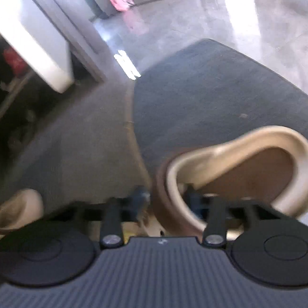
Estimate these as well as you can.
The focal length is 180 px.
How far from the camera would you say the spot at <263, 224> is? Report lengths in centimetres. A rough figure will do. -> 6
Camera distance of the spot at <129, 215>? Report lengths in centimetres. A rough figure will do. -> 8
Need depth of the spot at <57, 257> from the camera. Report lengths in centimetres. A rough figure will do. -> 4
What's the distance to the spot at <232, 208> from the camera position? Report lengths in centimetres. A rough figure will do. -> 8
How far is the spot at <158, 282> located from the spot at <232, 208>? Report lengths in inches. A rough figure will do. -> 2
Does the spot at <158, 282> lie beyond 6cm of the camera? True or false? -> false
